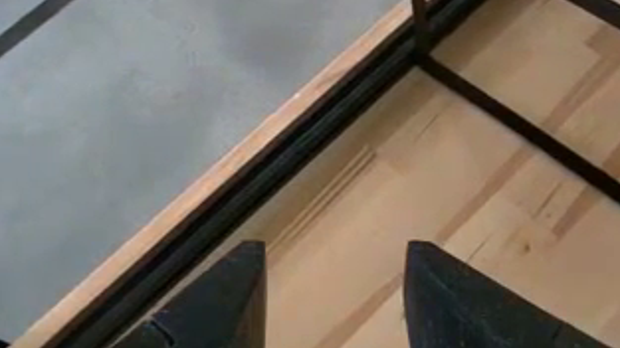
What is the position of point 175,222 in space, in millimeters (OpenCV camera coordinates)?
(-82, 29, 387)

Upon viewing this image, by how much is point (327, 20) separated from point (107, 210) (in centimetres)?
69.7

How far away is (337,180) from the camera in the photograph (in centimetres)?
40.1

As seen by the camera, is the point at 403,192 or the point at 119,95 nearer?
the point at 403,192

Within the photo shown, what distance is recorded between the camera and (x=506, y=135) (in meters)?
0.40

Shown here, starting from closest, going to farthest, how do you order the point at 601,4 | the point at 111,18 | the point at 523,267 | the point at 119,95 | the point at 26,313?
the point at 601,4, the point at 523,267, the point at 26,313, the point at 119,95, the point at 111,18

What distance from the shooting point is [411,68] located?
1.404 feet

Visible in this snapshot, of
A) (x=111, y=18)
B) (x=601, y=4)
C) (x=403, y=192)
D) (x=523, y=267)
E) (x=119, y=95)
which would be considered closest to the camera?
(x=601, y=4)

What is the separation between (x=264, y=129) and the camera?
16.28 inches

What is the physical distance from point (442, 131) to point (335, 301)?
12.6cm

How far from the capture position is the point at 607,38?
41.5 cm

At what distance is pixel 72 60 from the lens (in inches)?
65.63

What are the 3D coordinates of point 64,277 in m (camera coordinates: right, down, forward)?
(-0.537, 0.226, 1.381)

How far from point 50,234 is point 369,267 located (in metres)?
1.24

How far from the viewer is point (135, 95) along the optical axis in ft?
5.17

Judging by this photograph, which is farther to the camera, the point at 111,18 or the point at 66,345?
the point at 111,18

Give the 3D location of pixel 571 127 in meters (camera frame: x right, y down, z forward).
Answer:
(0.157, -0.028, 0.391)

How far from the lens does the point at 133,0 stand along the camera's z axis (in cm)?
172.9

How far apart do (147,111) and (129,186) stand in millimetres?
202

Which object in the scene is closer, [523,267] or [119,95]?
[523,267]

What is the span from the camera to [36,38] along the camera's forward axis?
5.659ft

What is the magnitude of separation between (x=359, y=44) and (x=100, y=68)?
1349 millimetres

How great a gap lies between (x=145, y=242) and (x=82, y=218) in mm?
1137
